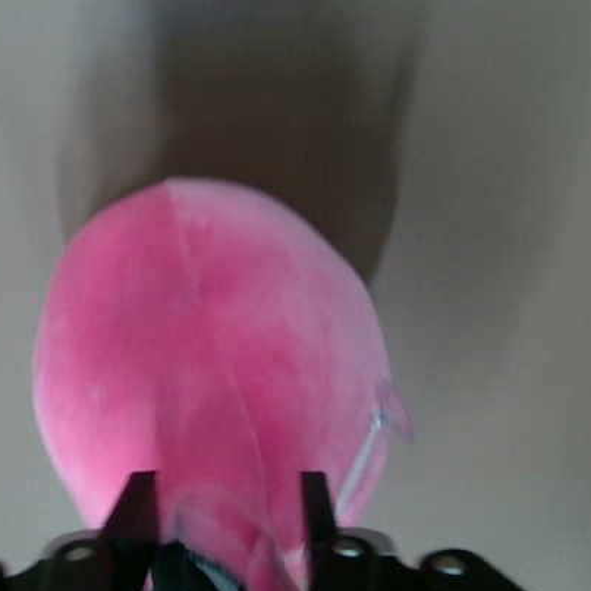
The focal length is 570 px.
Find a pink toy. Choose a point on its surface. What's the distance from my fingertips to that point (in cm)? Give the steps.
Where the fingertips would meet: at (227, 500), depth ~ 16.4 cm
Pink toy: at (210, 346), depth ~ 18.2 cm
Ahead = object depth - fingertip depth = 18.2 - 16.4 = 1.8 cm
Right of the fingertips ~ -0.7 cm
Down from the fingertips ~ -4.3 cm
Total distance = sqrt(ahead**2 + right**2 + down**2) = sqrt(1.8**2 + (-0.7)**2 + (-4.3)**2) = 4.7 cm
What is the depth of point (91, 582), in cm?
10.5
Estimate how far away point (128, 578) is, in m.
0.12
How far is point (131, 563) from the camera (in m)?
0.13
